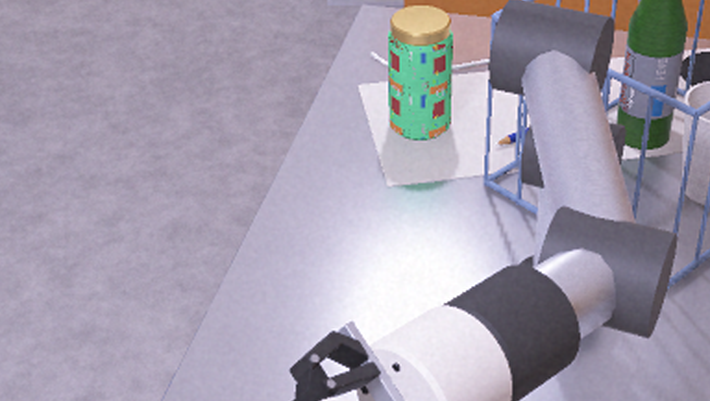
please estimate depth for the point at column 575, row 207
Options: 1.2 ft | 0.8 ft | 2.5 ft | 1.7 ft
2.5 ft
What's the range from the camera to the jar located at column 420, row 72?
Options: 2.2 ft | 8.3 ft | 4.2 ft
4.2 ft
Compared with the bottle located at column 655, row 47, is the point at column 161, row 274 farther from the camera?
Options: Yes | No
Yes
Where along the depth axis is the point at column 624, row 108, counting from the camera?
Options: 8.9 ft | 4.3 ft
4.3 ft
